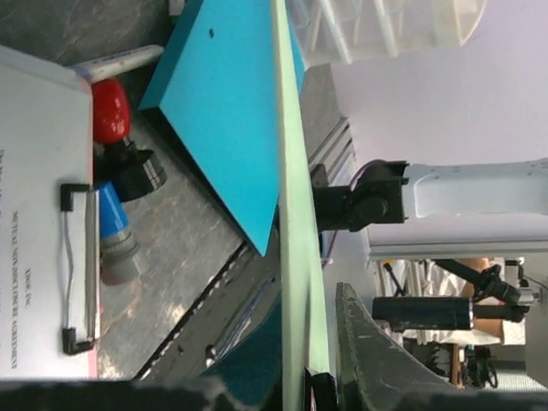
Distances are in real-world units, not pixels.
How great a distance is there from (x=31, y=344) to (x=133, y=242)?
9.2 centimetres

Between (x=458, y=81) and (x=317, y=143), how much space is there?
290 millimetres

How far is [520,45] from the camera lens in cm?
75.6

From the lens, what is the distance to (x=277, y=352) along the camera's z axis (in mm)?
86

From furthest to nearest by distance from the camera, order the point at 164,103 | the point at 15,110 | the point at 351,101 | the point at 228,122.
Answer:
the point at 351,101, the point at 228,122, the point at 164,103, the point at 15,110

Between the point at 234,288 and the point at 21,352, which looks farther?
the point at 234,288

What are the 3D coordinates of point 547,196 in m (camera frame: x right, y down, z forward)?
(0.333, -0.012, 0.542)

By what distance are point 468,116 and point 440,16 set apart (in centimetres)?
30.5

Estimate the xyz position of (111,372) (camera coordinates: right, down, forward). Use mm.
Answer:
(-112, 116, 335)

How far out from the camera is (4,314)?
0.780 feet

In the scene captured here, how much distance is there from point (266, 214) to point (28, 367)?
1.041 ft

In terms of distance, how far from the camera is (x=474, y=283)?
40.22 inches

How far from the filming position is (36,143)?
0.254 m

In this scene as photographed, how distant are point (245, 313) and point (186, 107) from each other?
0.231 m

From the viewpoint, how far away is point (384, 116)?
0.896 meters

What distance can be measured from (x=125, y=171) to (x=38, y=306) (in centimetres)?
10.2

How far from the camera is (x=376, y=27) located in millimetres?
615

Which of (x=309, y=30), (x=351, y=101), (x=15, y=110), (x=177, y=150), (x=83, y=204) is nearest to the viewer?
(x=15, y=110)

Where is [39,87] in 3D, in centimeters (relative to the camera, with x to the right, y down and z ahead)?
(-11.7, -5.9, 25.4)

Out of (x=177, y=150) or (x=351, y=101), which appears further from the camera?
(x=351, y=101)

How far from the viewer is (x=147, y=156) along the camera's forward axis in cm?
33.1

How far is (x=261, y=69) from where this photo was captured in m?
0.531

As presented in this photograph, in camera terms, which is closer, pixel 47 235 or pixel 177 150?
pixel 47 235
